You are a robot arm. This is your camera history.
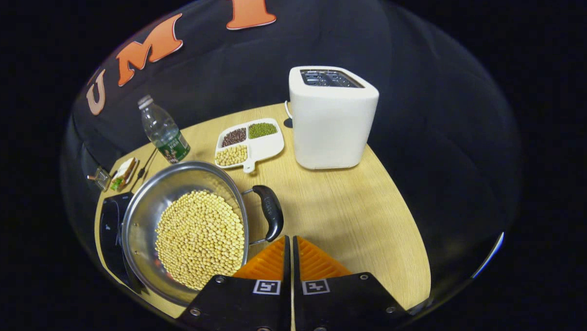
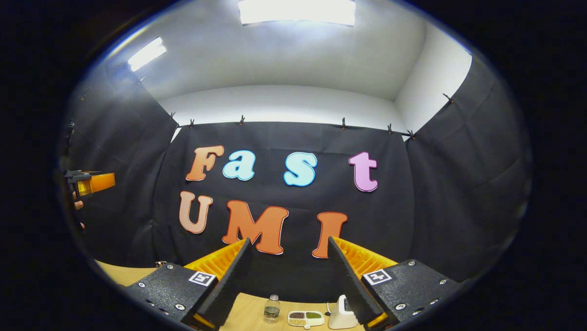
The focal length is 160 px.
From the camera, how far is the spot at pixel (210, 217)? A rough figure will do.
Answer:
Approximately 78 cm.
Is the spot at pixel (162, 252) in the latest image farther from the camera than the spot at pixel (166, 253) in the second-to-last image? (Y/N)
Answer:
Y.
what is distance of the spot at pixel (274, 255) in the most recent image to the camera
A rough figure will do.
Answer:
Approximately 65 cm.
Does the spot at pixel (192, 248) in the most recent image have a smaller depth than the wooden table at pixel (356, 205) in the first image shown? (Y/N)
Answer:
N.
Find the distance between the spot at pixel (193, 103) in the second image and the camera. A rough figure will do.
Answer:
Approximately 212 cm.
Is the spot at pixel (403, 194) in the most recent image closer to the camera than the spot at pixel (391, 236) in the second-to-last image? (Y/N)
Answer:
N.
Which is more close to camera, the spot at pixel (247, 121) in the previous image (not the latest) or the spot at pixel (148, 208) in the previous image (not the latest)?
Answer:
The spot at pixel (148, 208) in the previous image (not the latest).
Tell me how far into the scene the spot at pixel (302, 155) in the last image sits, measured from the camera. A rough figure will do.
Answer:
Approximately 93 cm.
